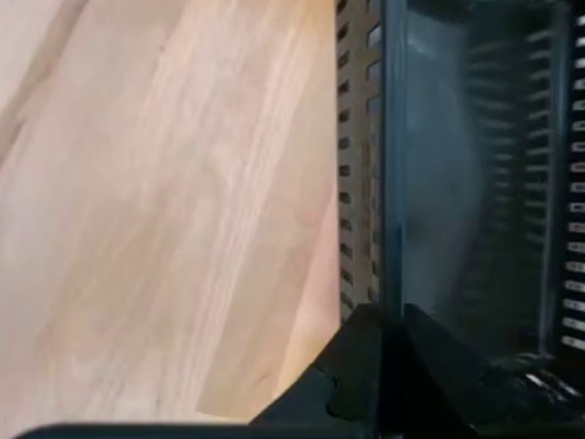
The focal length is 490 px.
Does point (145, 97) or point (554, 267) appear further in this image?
point (145, 97)

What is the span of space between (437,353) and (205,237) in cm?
23.7

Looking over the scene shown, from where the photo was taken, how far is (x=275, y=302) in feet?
1.044

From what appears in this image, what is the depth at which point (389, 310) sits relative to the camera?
9.6cm

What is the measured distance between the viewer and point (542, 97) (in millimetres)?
160

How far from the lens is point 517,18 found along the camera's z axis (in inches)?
6.10

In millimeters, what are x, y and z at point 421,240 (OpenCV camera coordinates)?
(40, 7, 149)

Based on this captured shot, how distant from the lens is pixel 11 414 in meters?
0.239

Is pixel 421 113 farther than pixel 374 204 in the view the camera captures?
Yes

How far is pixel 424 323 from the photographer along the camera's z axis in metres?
0.090

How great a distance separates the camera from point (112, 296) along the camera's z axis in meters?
0.269

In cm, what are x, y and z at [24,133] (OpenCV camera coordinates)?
(-13.4, -4.3, 25.8)

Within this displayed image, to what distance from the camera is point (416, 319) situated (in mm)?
92

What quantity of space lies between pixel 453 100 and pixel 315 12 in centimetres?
24.4

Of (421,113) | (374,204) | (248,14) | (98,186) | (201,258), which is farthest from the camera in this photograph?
(248,14)

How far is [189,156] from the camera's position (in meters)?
0.301

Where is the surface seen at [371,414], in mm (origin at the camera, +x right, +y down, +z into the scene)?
(10, 24, 59)

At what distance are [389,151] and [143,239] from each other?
8.50 inches

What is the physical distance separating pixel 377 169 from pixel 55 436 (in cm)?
7.3

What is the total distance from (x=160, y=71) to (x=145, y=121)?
0.107ft

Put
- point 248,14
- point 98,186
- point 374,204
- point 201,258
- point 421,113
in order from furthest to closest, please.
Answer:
point 248,14, point 201,258, point 98,186, point 421,113, point 374,204

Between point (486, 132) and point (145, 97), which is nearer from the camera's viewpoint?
point (486, 132)

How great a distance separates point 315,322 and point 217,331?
0.232 feet
